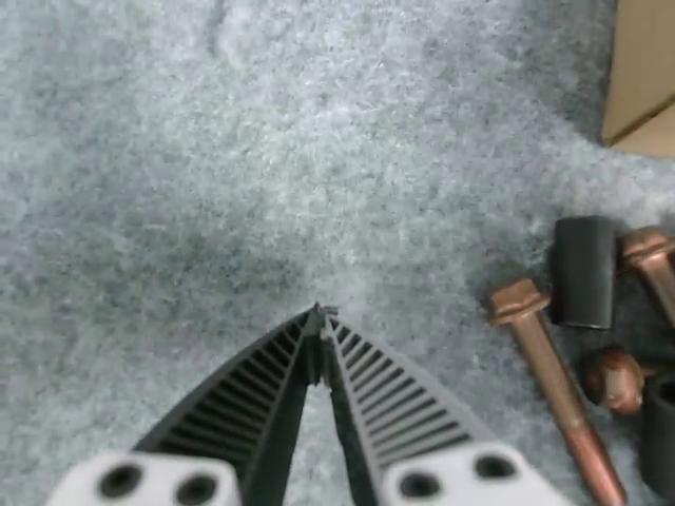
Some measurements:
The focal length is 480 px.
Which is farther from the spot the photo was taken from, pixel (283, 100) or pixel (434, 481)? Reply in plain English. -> Farther: pixel (283, 100)
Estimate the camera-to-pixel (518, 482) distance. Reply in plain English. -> That's 7.1 centimeters.
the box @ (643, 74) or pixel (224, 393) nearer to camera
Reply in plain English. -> Closer: pixel (224, 393)
